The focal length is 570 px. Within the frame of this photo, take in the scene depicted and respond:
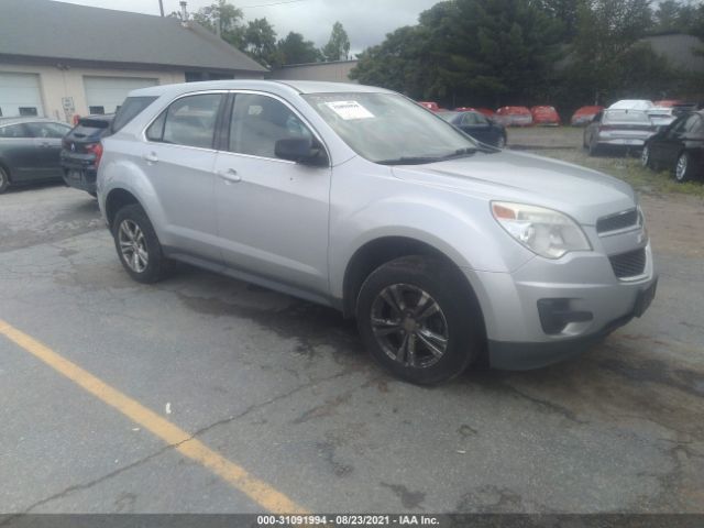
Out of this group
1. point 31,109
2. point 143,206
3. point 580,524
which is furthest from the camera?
point 31,109

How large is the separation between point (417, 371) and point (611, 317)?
114 centimetres

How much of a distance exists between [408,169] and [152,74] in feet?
80.2

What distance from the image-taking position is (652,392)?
11.3 ft

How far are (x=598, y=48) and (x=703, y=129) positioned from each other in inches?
1249

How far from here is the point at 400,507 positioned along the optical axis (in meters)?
2.53

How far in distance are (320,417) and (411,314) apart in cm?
81

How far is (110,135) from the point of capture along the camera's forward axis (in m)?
5.57

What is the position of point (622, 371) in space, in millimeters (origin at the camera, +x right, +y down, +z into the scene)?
(1746, 694, 3709)

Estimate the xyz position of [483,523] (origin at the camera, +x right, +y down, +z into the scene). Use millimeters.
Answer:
(557, 1098, 2432)

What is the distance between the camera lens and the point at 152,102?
5.28 meters

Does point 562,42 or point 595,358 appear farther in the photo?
point 562,42

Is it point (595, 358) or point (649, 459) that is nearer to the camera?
point (649, 459)

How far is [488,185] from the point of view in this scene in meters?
3.28

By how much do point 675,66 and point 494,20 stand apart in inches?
461

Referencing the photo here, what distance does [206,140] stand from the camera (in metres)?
4.63

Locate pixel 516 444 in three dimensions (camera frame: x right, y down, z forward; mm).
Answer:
(850, 935, 2963)

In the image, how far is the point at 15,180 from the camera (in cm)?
1174

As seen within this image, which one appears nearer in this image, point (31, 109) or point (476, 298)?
point (476, 298)

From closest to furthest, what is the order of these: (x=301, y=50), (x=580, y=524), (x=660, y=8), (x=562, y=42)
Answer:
1. (x=580, y=524)
2. (x=562, y=42)
3. (x=660, y=8)
4. (x=301, y=50)

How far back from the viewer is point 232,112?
448 cm

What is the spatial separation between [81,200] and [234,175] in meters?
7.57

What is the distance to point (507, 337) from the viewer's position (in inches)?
121
